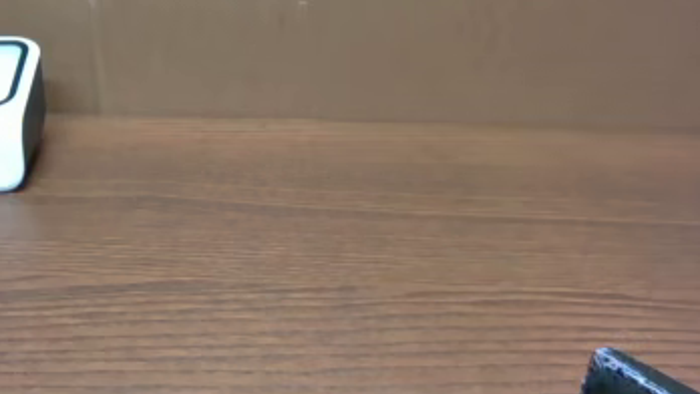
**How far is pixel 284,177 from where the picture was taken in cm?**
53 cm.

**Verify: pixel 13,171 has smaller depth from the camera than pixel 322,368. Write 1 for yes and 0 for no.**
0

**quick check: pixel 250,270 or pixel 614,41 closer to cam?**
Pixel 250,270.

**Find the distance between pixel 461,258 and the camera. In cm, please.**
46 cm.

